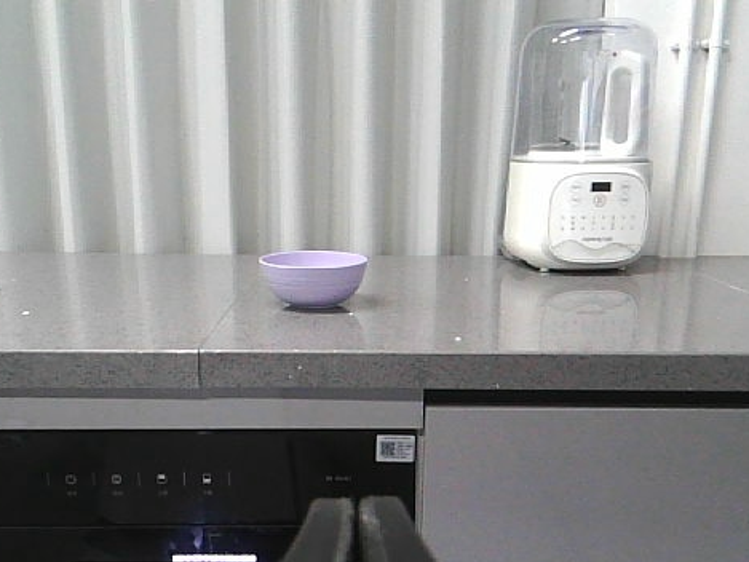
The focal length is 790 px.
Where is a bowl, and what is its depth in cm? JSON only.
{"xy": [304, 278], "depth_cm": 91.0}
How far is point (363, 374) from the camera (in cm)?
78.2
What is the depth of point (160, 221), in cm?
139.0
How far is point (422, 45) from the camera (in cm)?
129.7
